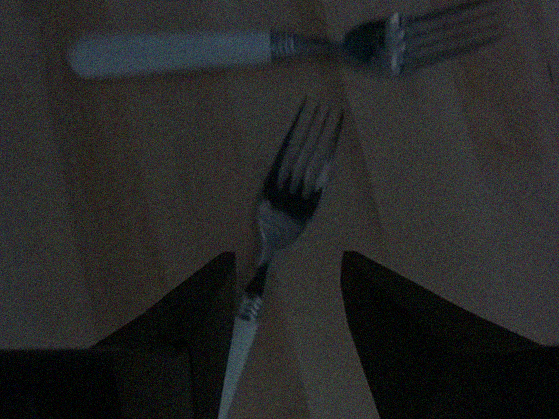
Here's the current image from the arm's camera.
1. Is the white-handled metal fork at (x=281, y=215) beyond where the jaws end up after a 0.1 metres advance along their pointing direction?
No
